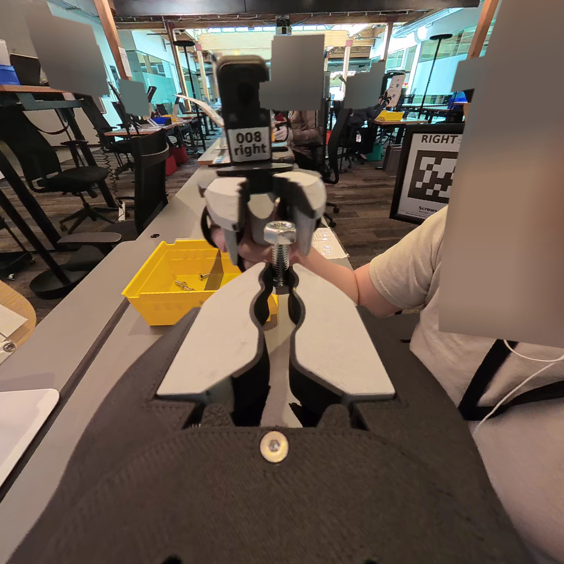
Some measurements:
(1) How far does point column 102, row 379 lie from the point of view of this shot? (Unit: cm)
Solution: 42.0
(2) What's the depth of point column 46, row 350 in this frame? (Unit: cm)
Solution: 47.2
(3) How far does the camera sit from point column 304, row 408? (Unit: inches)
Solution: 14.7
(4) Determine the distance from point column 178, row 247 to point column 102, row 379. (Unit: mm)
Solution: 332
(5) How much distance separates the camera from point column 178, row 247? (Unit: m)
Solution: 0.617
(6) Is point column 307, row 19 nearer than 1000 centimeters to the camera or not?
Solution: Yes
